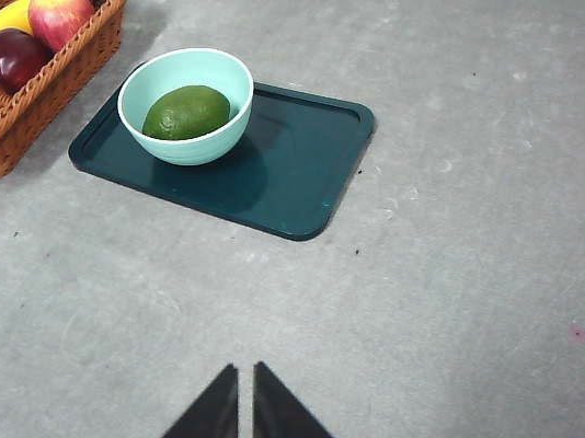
The camera sees the avocado at x=187, y=113 at a depth of 427 millimetres.
The camera's distance to the teal bowl at x=202, y=138 comes out to 401 millimetres.
The teal bowl at x=202, y=138 has a width of 115 millimetres.
The depth of the dark tray at x=306, y=163 is 448 millimetres.
The segment joining the teal bowl at x=202, y=138 and the avocado at x=187, y=113 has a length of 41 millimetres.
